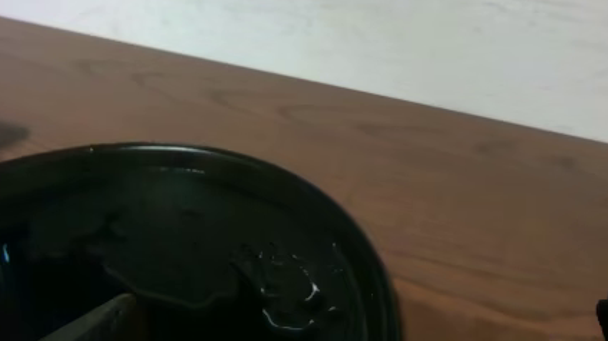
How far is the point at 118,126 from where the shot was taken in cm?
50.5

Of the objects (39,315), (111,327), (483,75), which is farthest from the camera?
(483,75)

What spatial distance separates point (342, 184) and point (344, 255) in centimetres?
11.3

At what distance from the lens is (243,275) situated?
33.1 centimetres

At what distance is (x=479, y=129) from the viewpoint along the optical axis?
0.563 m

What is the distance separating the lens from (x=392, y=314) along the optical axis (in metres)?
0.295

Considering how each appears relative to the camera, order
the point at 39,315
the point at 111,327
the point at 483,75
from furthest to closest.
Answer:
1. the point at 483,75
2. the point at 39,315
3. the point at 111,327

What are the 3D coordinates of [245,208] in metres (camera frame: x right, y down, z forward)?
(-0.046, 0.031, 0.390)

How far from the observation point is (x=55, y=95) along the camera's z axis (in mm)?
556

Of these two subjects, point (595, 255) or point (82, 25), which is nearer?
point (595, 255)

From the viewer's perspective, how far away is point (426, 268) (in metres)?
0.353

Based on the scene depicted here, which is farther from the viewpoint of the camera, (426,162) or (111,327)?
(426,162)

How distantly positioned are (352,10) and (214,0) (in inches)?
7.35

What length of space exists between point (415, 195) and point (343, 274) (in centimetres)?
13.8

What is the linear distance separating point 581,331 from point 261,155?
31.8 cm

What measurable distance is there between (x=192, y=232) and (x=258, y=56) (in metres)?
0.353

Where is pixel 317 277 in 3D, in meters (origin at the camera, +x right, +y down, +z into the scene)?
(0.011, 0.075, 0.334)

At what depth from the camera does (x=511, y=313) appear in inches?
12.54

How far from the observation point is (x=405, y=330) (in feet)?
0.999

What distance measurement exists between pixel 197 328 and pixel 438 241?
198 millimetres

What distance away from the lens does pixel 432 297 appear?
328mm

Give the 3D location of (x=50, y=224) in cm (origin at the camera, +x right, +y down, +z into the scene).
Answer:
(-18.3, 3.9, 36.5)
